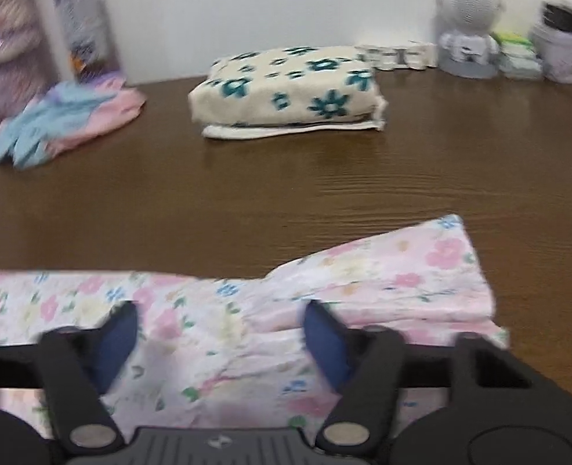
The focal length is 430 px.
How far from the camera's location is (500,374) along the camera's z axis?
8.0 centimetres

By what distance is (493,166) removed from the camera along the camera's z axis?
1.005 feet

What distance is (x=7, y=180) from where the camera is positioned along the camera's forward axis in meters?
0.37

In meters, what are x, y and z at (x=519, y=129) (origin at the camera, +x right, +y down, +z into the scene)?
(0.221, -0.090, 0.354)

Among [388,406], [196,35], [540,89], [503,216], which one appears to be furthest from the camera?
[196,35]

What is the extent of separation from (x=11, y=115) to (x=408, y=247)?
0.60 m

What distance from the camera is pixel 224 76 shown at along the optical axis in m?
0.38

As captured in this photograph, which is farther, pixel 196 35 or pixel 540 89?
pixel 196 35

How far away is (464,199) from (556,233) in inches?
2.68

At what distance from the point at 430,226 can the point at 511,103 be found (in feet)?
0.96

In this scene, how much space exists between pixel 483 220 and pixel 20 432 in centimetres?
26.3

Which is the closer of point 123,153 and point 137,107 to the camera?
point 123,153

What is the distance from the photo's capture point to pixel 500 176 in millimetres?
292

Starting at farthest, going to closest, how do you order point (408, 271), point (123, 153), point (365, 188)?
point (123, 153)
point (365, 188)
point (408, 271)

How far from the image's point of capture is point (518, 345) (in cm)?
17.7

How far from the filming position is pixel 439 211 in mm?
266

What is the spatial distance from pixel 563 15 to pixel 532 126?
235 millimetres

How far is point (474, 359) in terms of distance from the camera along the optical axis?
0.08 meters

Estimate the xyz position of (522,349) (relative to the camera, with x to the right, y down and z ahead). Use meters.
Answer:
(0.111, 0.055, 0.175)

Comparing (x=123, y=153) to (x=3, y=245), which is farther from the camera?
(x=123, y=153)

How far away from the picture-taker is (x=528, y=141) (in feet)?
1.10

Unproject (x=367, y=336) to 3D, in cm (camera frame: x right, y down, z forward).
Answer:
(2.0, 2.5, 10.0)

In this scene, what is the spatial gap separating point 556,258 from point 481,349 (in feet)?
0.58
